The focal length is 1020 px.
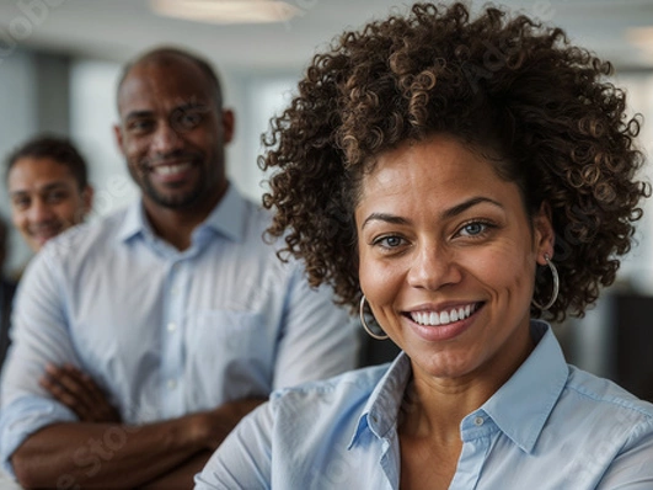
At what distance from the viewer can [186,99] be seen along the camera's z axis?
2524mm

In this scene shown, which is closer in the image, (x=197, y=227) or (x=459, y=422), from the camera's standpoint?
(x=459, y=422)

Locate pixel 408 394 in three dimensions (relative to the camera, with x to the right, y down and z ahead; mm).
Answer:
(133, 241, 1643)

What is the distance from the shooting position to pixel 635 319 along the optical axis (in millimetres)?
5893

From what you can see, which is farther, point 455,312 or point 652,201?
point 652,201

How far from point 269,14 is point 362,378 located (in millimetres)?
7873

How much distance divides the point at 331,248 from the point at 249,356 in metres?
0.60

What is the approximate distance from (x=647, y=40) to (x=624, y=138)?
9.50 metres

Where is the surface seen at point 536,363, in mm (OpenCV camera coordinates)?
(311, 176, 1504)

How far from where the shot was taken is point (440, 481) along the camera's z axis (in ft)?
4.95

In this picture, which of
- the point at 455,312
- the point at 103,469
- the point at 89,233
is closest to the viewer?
the point at 455,312

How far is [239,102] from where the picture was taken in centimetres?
1265

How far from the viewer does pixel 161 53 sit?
8.53 feet

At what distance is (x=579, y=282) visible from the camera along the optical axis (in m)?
1.71

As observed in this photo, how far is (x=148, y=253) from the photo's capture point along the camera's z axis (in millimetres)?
2484

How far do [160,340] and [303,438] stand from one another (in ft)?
2.89

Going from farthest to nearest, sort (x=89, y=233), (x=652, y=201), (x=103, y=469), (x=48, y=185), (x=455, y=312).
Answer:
1. (x=652, y=201)
2. (x=48, y=185)
3. (x=89, y=233)
4. (x=103, y=469)
5. (x=455, y=312)

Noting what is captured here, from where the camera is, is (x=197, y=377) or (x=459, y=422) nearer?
(x=459, y=422)

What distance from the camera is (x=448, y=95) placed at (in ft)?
4.88

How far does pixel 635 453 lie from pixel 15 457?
1.42m

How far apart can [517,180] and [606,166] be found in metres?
0.15

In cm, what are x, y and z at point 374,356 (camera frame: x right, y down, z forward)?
(18, 41, 375)

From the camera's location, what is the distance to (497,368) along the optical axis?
154 centimetres
